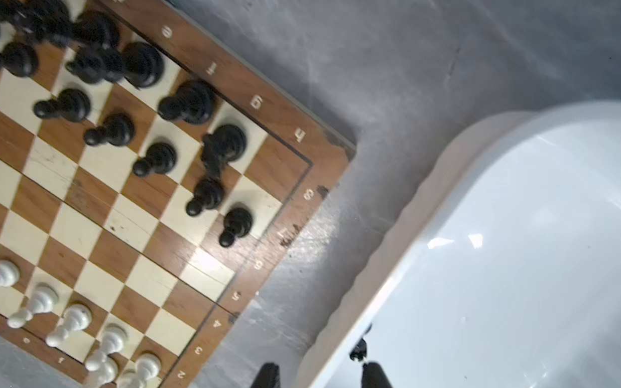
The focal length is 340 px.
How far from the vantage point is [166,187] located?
0.187 metres

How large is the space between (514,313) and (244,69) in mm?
204

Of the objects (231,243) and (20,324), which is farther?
(20,324)

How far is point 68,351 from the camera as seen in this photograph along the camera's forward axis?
236 millimetres

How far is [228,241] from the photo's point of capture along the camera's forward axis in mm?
167

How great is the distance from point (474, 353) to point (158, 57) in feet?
0.795

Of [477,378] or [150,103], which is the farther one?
[477,378]

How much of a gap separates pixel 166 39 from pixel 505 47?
162 millimetres

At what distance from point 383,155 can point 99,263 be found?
178mm

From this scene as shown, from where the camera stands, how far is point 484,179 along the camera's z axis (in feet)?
0.585

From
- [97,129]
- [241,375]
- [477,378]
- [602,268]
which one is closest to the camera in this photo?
[97,129]

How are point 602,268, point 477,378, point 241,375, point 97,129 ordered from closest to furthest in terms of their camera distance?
point 97,129 < point 602,268 < point 477,378 < point 241,375

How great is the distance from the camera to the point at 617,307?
0.193 m

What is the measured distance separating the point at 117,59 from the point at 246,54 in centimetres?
5.9

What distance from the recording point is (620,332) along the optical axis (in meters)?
0.190

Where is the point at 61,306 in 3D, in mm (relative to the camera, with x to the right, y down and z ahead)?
(-160, 68, 224)

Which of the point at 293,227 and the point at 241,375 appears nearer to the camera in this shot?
the point at 293,227

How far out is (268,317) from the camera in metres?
0.227

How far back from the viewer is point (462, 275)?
7.83 inches

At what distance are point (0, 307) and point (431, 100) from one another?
296mm

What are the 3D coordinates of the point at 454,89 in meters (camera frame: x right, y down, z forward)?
(0.072, -0.049, 0.167)

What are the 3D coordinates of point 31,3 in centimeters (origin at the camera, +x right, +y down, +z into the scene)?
(-12.4, -8.0, 15.3)

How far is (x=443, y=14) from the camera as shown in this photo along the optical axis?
6.16 inches
